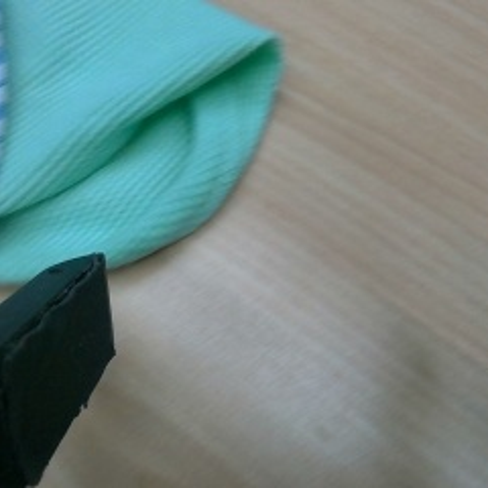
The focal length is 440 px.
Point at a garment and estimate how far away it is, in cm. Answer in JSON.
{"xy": [145, 76], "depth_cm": 13.3}
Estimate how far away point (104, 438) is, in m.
0.103
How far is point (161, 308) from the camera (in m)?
0.117
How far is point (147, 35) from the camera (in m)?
0.141
